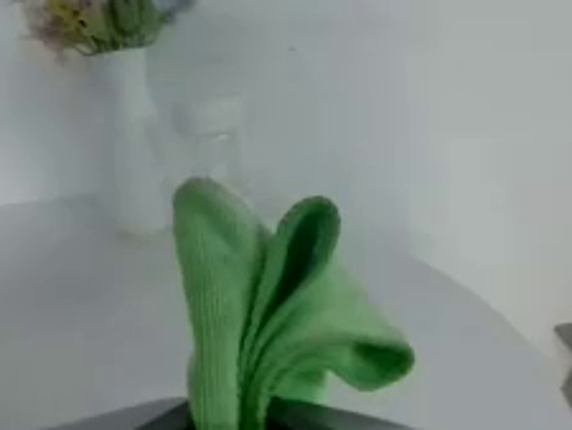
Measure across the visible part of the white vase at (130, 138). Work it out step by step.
Physical span ≈ 19.5 cm
Edges: (123, 52), (138, 234)
Span in pixels = √((138 - 123)² + (234 - 52)²) = 183 px
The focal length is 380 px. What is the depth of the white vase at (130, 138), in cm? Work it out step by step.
Distance = focal length × physical span / span in pixels = 380 × 19.5 / 183 = 40.5 cm
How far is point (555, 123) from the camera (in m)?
0.46
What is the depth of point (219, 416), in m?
0.09
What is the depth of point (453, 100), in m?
0.47
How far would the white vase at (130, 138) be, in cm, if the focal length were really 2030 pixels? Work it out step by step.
Distance = focal length × physical span / span in pixels = 2030 × 19.5 / 183 = 216.3 cm
